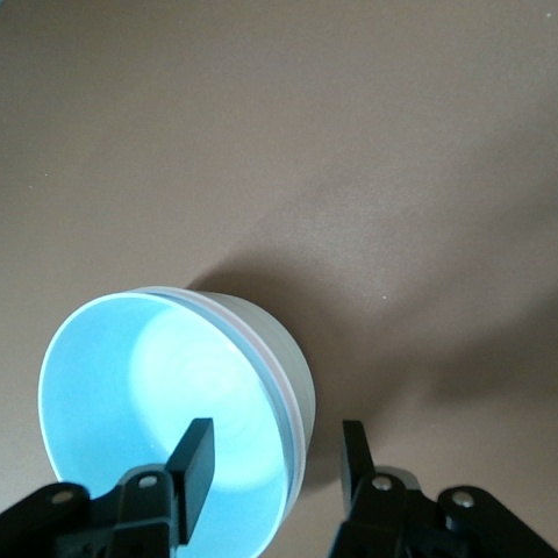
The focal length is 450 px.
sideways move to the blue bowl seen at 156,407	6.8 centimeters to the left.
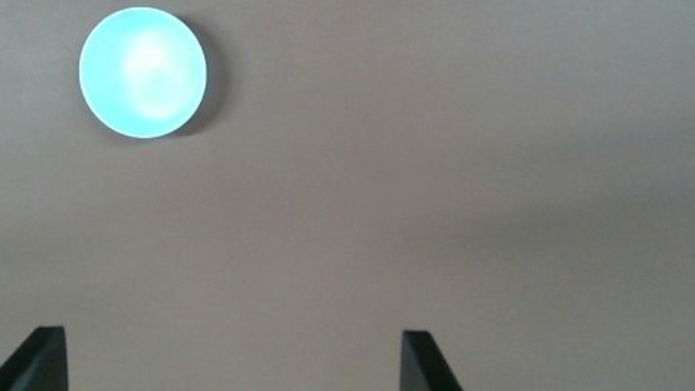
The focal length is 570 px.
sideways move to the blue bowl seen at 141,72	11.9 centimeters to the left.
